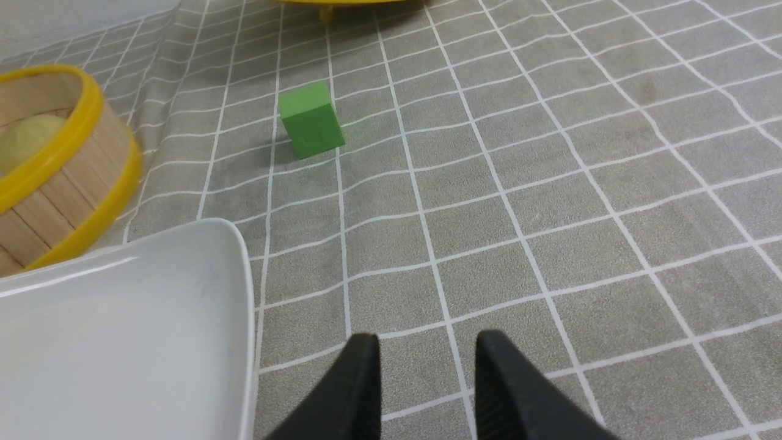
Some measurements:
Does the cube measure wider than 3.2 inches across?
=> nope
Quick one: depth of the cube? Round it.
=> 15 inches
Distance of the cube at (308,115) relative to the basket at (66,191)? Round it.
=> 6 inches
